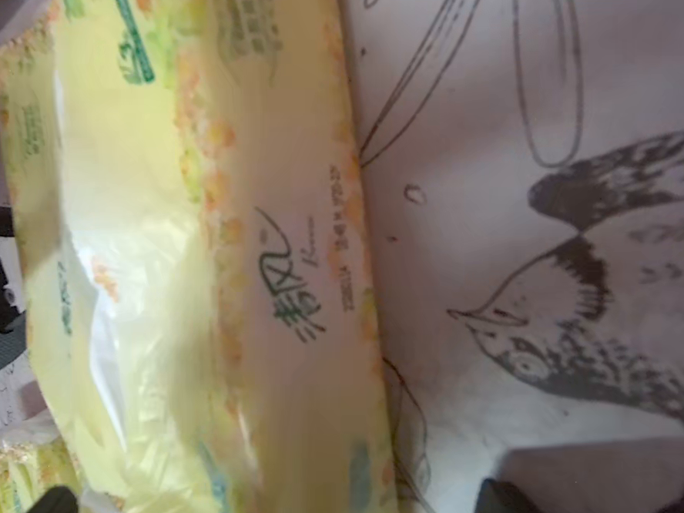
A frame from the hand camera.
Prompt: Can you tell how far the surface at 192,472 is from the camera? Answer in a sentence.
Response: I'd say 3.8 inches.

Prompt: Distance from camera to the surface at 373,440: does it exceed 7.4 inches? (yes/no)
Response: no

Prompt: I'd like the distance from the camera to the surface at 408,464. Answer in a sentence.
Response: It's about 4.6 inches away.

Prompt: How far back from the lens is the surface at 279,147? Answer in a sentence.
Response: The depth is 3.7 inches.

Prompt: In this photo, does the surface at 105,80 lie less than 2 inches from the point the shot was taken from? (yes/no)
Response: no

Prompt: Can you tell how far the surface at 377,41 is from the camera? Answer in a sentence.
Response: It's roughly 4.0 inches from the lens.

